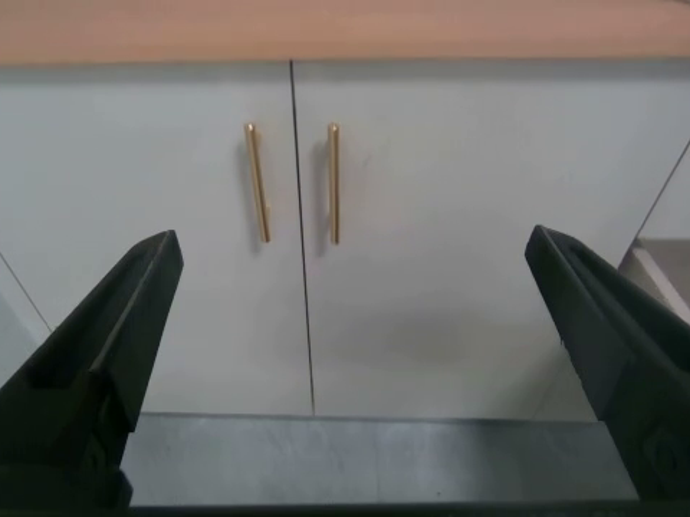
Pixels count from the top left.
Comparing how far pixel (641, 134) and pixel (496, 283) are from the camera, the farther is pixel (496, 283).
Comparing how far pixel (555, 389) and pixel (362, 247) are from the camera, the farther is pixel (555, 389).
Comparing how far pixel (314, 72) and the cabinet doors near (293, 229) are from the camera, the farther is the cabinet doors near (293, 229).
